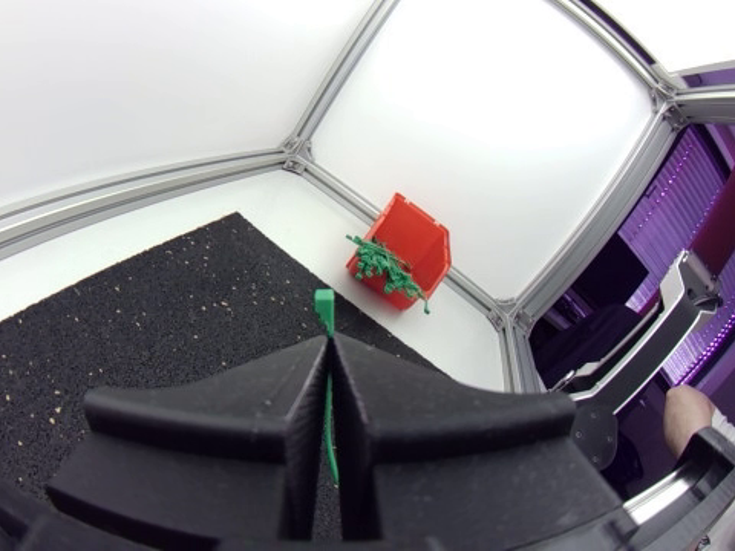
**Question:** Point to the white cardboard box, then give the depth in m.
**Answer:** There isn't a white cardboard box in this view.

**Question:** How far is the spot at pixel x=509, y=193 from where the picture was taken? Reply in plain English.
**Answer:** Roughly 0.769m from the viewpoint.

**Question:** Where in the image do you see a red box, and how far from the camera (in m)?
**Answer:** x=408, y=244, 0.747m

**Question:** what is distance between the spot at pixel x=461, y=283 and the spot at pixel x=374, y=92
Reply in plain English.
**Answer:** Estimated: 0.515m.

